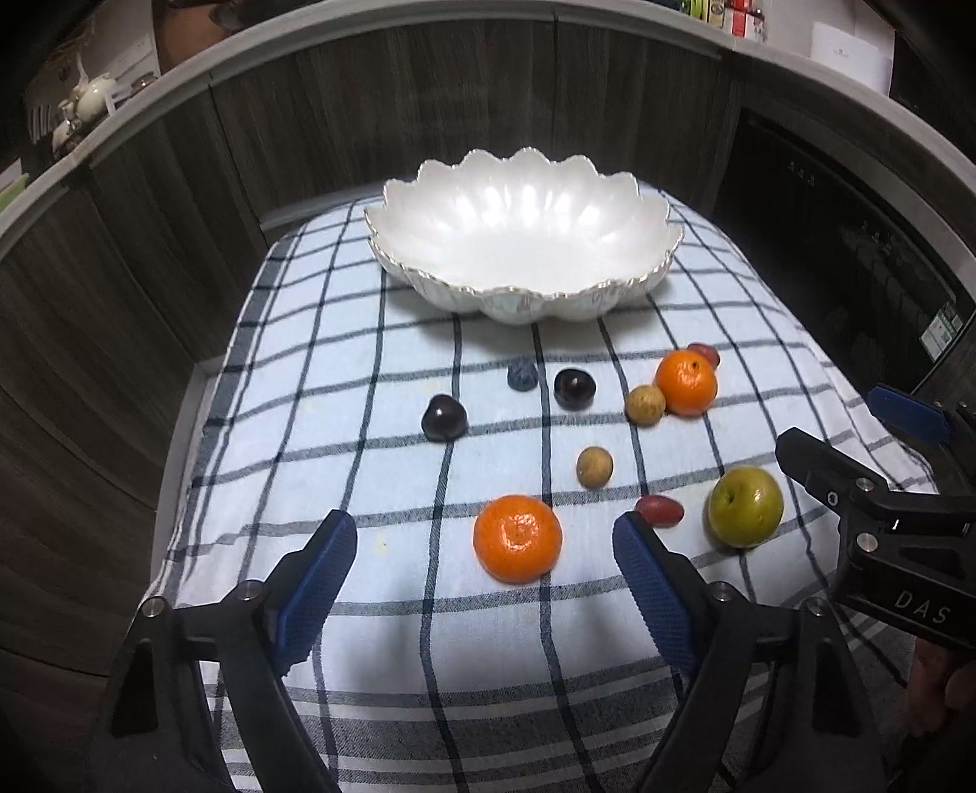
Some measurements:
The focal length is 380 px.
How broad is the orange near (x=516, y=532)?
4.4 centimeters
closer one? the apple near (x=747, y=496) / the white scalloped bowl
the apple
Range to the orange near (x=516, y=532)?
17.2 centimeters
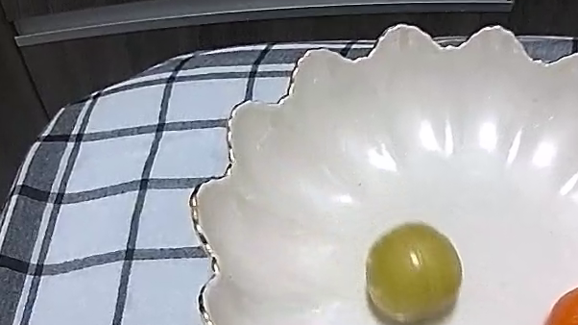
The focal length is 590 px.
How broad is the green fruit?
4.7 centimeters
closer one? the green fruit / the scalloped white bowl
the green fruit
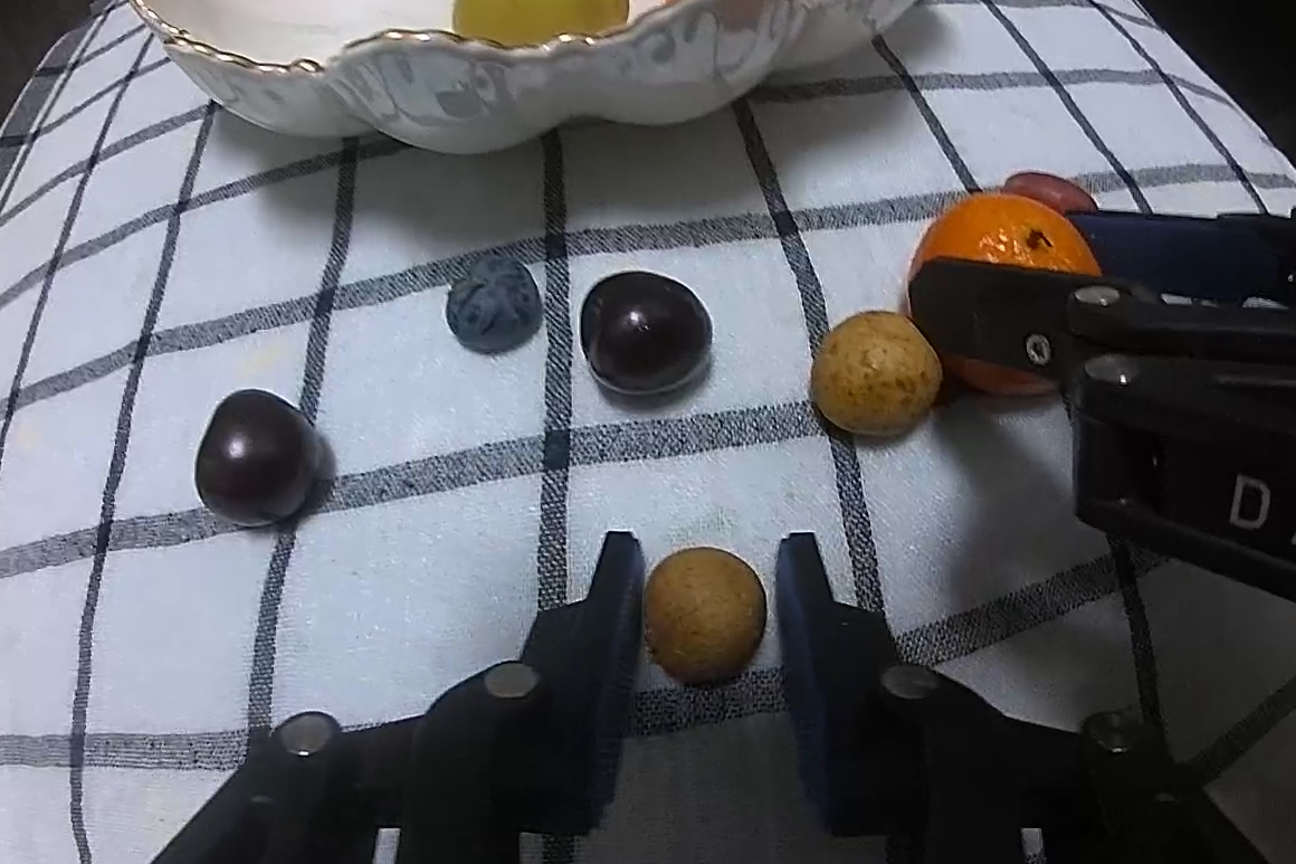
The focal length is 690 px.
How broad is the small tan fruit near (x=874, y=378)?
2.5 centimeters
